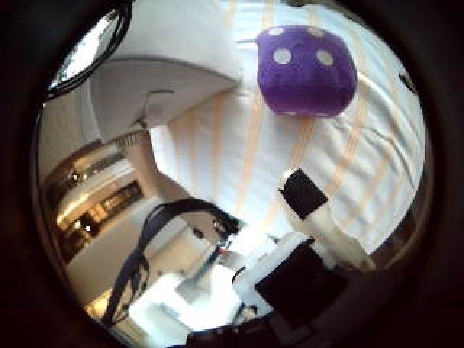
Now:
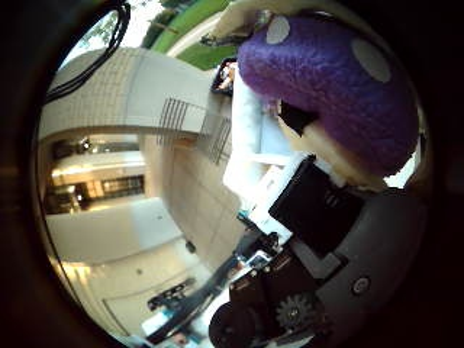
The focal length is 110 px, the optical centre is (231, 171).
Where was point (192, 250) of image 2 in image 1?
[200, 235]
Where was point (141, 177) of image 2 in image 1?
[135, 183]
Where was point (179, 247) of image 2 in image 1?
[188, 235]
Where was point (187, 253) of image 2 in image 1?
[197, 239]
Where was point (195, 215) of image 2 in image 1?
hidden
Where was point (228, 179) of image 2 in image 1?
[158, 163]
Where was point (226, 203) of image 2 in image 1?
hidden
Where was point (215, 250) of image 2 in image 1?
hidden
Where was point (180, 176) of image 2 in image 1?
hidden
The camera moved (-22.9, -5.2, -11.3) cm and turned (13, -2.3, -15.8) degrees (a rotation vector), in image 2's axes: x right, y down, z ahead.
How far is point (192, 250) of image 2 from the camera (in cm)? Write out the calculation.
Same point in image 1: (200, 235)
Lens distortion: too large to triangulate
Depth ≈ 236.9 cm
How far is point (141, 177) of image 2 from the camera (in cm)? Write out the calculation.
Same point in image 1: (135, 183)
Lens distortion: too large to triangulate
Depth ≈ 489.2 cm
